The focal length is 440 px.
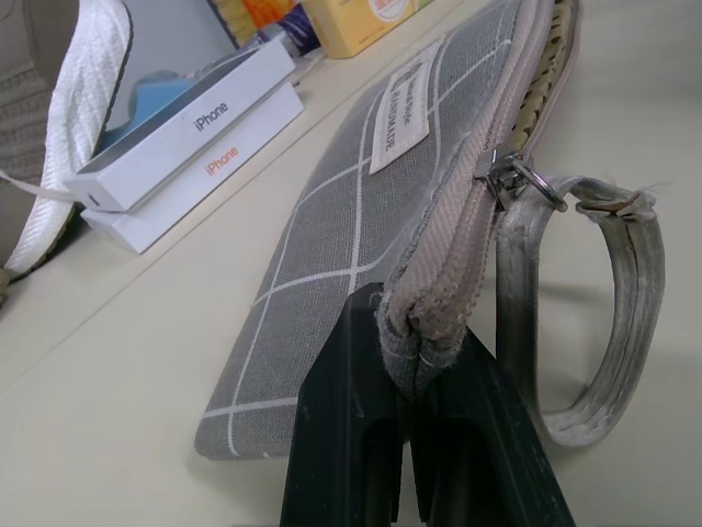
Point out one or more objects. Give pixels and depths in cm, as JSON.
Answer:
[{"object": "white label", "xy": [400, 115], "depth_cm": 15.0}]

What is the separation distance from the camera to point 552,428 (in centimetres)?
9.2

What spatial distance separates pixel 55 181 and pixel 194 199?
14.0 cm

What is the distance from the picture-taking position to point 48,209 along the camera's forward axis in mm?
357

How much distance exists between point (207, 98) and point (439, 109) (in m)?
0.225

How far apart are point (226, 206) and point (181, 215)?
0.043 m

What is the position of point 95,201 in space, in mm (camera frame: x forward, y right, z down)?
(303, -179, -44)

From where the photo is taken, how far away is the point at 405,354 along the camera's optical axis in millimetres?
63

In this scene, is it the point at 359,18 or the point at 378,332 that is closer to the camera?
the point at 378,332

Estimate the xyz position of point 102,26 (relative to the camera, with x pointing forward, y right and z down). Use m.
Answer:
(0.351, -0.203, -0.194)

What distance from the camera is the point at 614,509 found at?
0.250 ft

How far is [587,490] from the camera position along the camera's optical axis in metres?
0.080

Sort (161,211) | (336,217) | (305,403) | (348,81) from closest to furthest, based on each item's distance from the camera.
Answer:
(305,403) < (336,217) < (161,211) < (348,81)

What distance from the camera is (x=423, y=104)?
0.467 feet

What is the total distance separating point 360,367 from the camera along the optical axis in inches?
2.50

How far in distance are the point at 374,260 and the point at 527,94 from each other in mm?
55

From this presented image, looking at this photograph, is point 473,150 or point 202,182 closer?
point 473,150

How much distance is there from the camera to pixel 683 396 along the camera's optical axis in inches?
3.28
